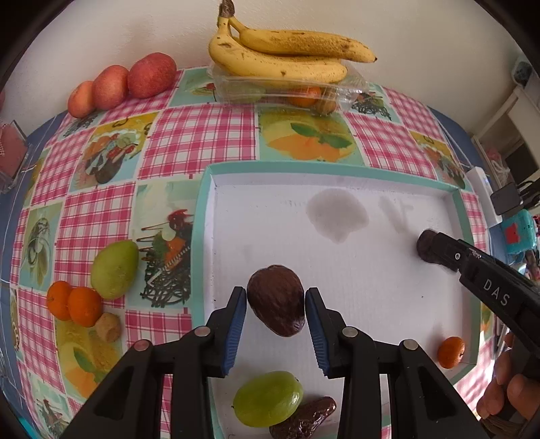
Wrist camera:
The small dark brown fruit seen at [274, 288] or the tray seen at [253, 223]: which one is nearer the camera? small dark brown fruit
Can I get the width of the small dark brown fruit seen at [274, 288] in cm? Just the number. 3.0
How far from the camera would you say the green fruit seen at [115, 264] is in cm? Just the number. 12.1
